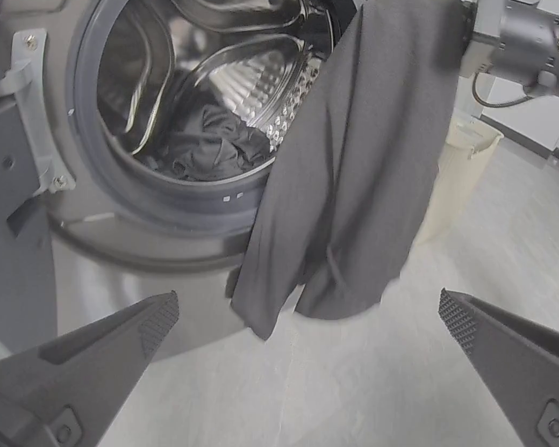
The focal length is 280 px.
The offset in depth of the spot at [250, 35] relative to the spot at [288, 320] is -15 centimetres.
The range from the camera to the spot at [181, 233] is 31 centimetres.
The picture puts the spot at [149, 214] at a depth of 28 centimetres.
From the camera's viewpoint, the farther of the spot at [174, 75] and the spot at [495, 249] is the spot at [495, 249].
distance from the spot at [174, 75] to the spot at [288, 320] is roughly 53 centimetres
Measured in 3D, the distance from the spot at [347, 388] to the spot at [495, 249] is 71 centimetres.
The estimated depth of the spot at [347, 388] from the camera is 50 centimetres.
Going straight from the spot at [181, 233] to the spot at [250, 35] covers 39 centimetres.
